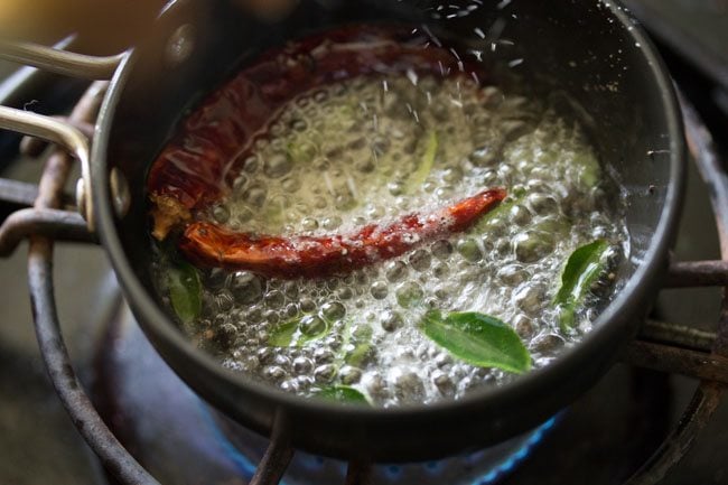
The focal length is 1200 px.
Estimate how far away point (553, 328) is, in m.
0.259
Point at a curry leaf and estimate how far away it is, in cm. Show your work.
Position in the image: (477, 339)
Edge pixels: (422, 318), (530, 360)
Size in pixels = √((530 − 422)² + (360 − 318)²) = 116 px
Real size ≈ 2.4 cm
Distance from the camera = focal length × real size ÷ size in pixels = 1200 × 2.4 ÷ 116 = 24.8 cm
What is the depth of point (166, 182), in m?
0.277
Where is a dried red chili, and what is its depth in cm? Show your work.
Position in the image: (264, 98)
Edge pixels: (148, 185), (408, 30)
Size in pixels = √((408 − 148)² + (185 − 30)²) = 303 px
Real size ≈ 7.5 cm
Distance from the camera = focal length × real size ÷ size in pixels = 1200 × 7.5 ÷ 303 = 29.7 cm
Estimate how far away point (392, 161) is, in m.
0.292
